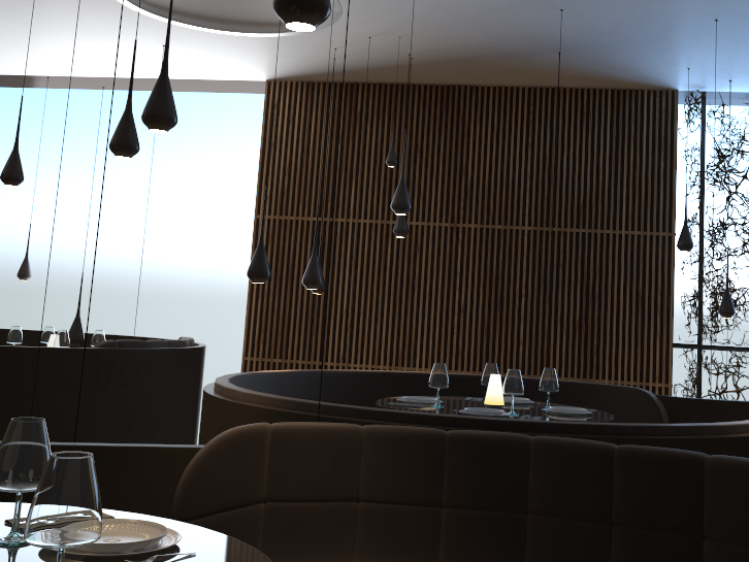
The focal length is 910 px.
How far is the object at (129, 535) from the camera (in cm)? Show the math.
Edge pixels: (66, 551), (179, 535)
Physical span ≈ 28.3 cm
Apparent span = sqrt((179 - 66)^2 + (551 - 535)^2) = 114 px
Distance = focal length * physical span / apparent span = 910 * 28.3 / 114 = 225.9 cm
